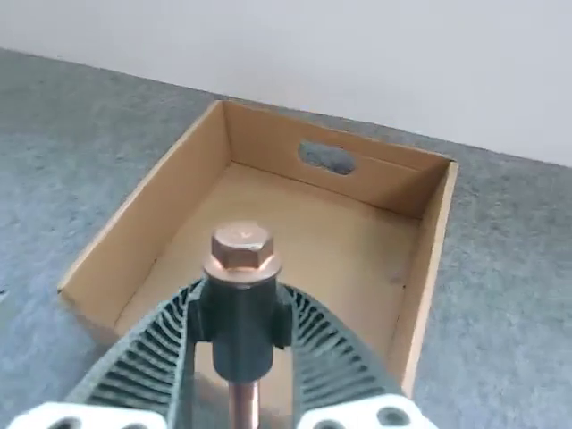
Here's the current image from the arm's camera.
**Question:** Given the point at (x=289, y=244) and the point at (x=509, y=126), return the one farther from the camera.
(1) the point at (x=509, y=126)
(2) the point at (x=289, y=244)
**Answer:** (1) the point at (x=509, y=126)

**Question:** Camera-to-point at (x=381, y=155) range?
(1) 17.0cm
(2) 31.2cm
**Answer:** (2) 31.2cm

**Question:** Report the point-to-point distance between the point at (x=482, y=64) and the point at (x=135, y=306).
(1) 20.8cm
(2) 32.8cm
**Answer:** (2) 32.8cm

